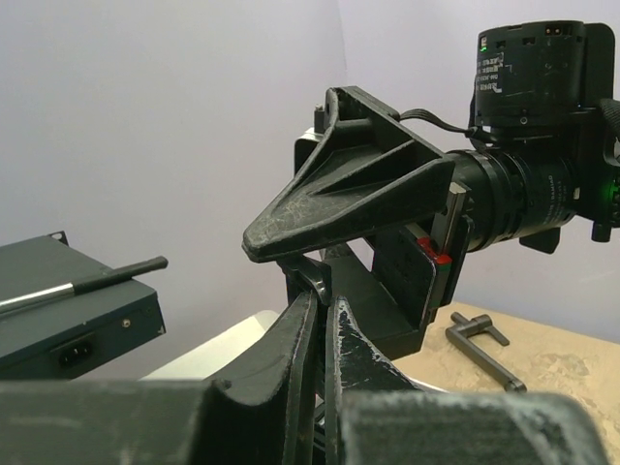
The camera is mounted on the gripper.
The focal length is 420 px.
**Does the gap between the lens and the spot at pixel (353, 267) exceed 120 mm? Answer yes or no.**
yes

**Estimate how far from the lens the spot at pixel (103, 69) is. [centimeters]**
approx. 61 cm

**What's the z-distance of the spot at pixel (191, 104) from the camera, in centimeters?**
approx. 71 cm

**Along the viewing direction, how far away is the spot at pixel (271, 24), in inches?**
approx. 31 in

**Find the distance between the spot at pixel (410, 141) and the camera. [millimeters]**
approx. 166 mm

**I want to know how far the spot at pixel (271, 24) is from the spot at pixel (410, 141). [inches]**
approx. 29 in

